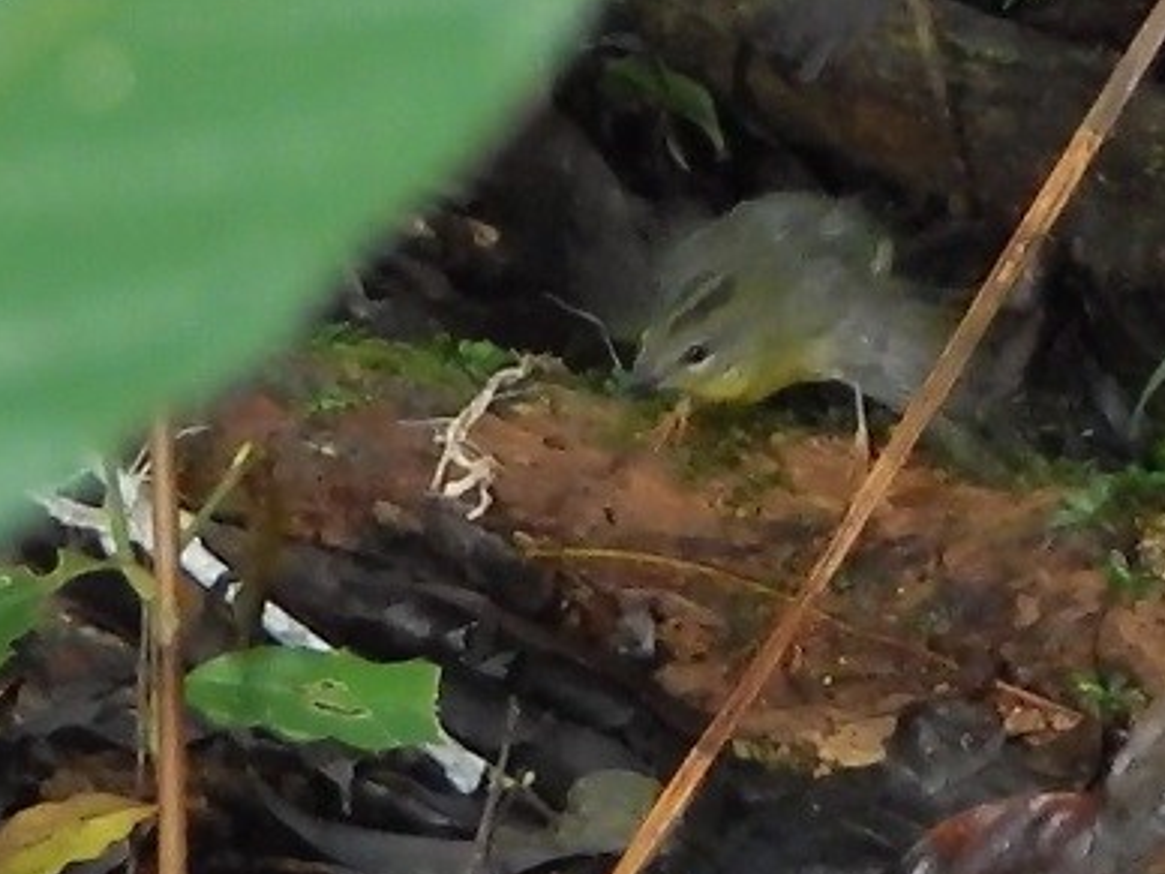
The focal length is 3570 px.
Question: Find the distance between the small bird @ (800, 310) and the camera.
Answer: 1.21m

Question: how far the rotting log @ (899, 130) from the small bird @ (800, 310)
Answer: 0.08m

